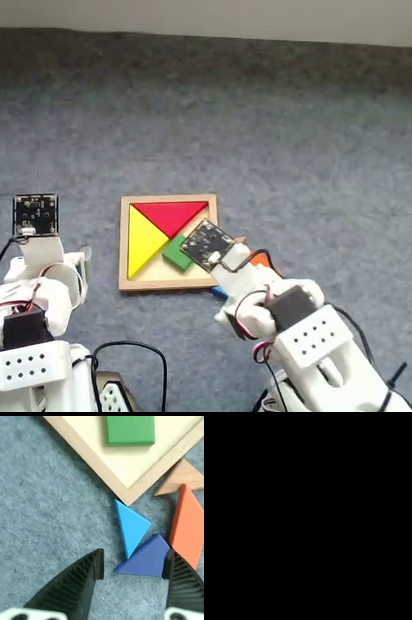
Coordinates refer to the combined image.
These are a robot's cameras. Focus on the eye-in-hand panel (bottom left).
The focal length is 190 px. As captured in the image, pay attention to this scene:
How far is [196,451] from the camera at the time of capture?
0.148m

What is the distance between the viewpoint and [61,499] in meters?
0.153

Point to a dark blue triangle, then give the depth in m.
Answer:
(147,562), 0.149 m

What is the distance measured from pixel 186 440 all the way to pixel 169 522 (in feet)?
0.207

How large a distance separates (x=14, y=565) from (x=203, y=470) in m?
0.170

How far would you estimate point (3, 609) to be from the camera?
0.164m

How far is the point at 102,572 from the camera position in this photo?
120 millimetres

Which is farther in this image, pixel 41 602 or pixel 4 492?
pixel 4 492

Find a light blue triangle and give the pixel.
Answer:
(132,526)

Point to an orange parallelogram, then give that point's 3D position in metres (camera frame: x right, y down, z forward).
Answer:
[189, 524], at (0.065, 0.005, 0.140)

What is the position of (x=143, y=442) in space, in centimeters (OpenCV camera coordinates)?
(3.0, -5.5, 13.7)

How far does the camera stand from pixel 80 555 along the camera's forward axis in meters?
0.159

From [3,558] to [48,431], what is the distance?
0.345ft

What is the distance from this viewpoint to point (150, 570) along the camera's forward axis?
5.92 inches

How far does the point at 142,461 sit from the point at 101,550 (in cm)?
7.5

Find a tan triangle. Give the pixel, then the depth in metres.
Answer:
(183, 477), 0.141 metres

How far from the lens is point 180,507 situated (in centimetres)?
13.9

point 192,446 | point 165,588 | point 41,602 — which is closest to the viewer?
point 41,602

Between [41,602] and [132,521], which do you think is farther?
[132,521]

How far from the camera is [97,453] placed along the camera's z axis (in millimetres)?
146

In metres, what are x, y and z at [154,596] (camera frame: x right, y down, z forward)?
(0.046, 0.068, 0.163)
